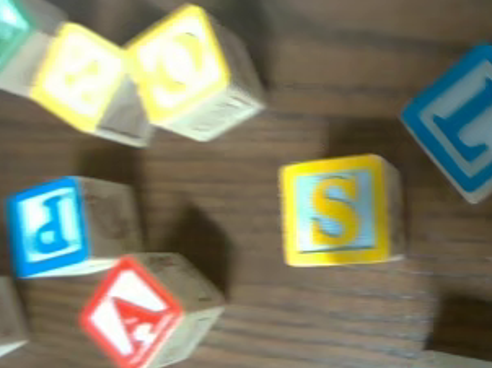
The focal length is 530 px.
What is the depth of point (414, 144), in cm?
17.4
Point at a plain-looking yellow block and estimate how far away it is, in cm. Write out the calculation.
Position in the image: (341, 192)
Edge pixels: (338, 158), (345, 262)
Span in pixels = √((345 - 338)² + (262 - 158)²) = 104 px
True span ≈ 2.9 cm
Distance from the camera = focal length × true span / span in pixels = 530 × 2.9 / 104 = 14.8 cm
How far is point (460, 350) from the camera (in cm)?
16.7
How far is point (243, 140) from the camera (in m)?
0.192
